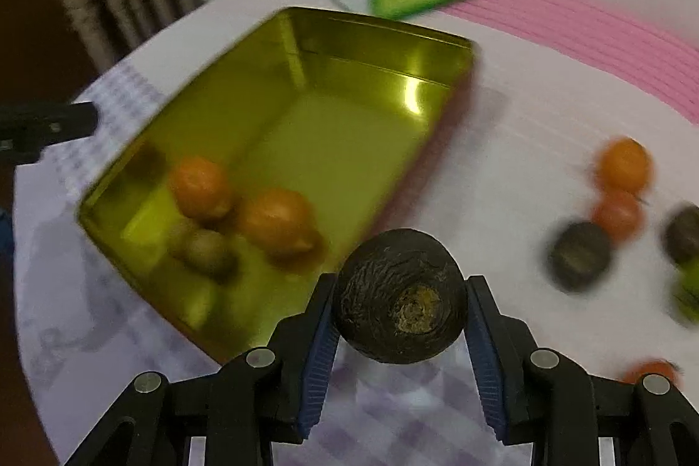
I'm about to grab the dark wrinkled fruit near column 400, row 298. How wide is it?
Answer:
about 38 mm
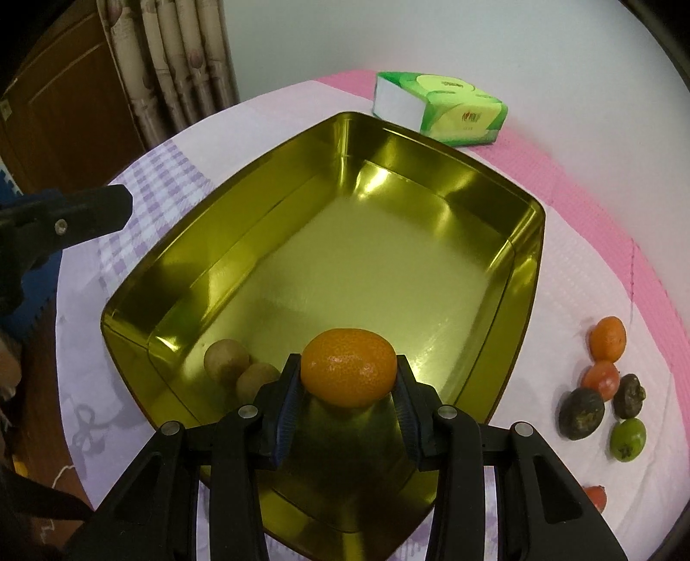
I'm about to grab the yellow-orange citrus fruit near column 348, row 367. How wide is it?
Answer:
about 40 mm
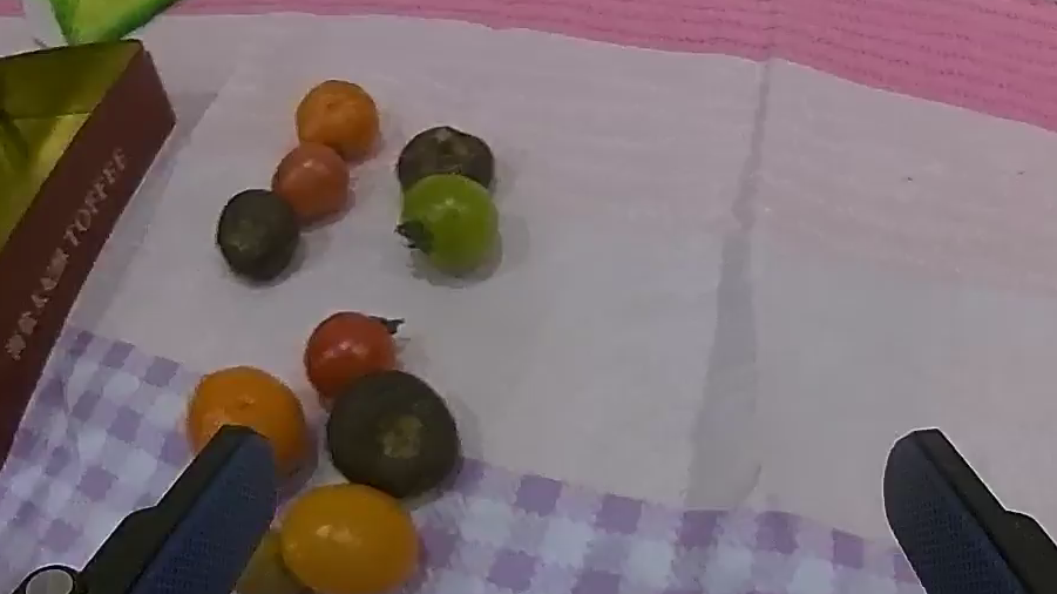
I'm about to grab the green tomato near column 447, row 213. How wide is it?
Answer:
about 40 mm
